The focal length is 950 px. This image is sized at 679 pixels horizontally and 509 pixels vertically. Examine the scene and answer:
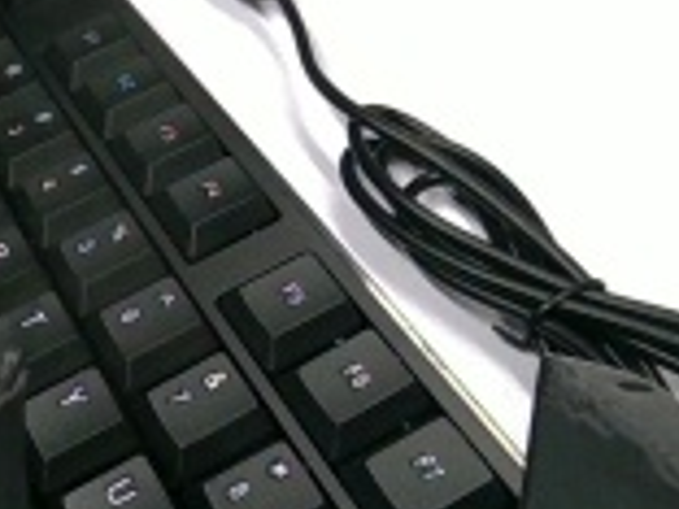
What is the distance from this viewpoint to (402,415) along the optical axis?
0.144 meters

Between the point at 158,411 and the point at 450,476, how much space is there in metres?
0.045

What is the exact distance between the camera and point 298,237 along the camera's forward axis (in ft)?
0.559

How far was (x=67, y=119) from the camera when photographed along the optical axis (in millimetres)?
193

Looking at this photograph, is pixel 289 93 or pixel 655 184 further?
pixel 289 93

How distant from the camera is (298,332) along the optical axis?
15.3 cm

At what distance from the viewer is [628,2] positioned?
0.237 metres

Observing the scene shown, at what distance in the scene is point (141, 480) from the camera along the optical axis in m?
0.137

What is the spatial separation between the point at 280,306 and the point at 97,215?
0.141 ft

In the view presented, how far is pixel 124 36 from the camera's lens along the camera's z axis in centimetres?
20.7

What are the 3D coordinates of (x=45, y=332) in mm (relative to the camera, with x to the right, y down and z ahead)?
(-50, 13, 155)

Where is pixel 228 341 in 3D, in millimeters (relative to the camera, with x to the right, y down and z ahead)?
(-19, 15, 156)

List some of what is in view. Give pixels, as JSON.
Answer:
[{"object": "coiled cable", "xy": [546, 284]}]

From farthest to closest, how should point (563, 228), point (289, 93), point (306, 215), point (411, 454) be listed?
1. point (289, 93)
2. point (563, 228)
3. point (306, 215)
4. point (411, 454)

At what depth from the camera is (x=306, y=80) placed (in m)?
0.226

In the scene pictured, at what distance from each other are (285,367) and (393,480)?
2.8cm

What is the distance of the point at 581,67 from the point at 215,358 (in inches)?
4.63

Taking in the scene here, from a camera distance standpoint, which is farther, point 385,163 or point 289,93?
point 289,93
